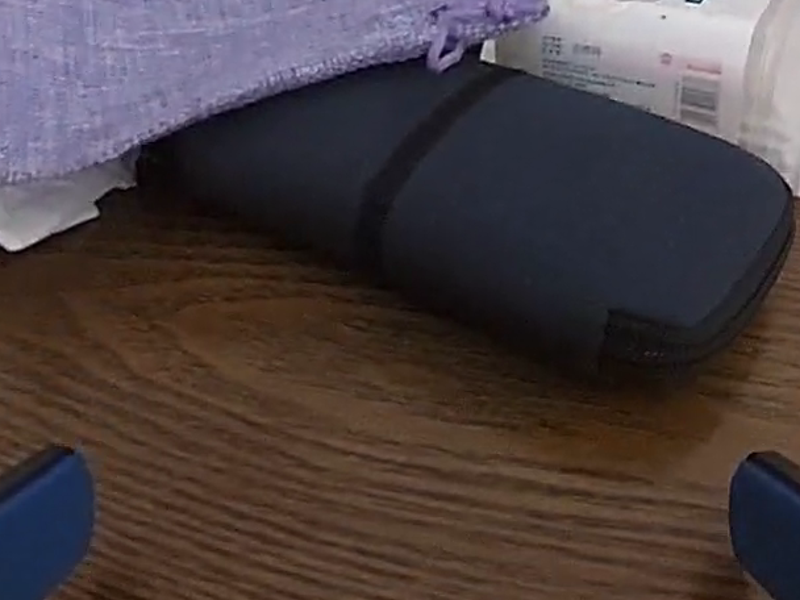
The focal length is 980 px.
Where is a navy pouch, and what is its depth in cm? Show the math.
Pixel: (505, 199)
Edge pixels: (241, 108), (765, 297)
Size in the image = sqrt((765 - 241)^2 + (297 - 108)^2) = 557 px
Physical size: about 11.6 cm
Distance from the camera = focal length * physical size / size in the image = 980 * 11.6 / 557 = 20.4 cm
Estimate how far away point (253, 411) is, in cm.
18.5
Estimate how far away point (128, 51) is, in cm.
20.8
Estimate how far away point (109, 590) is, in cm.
15.2
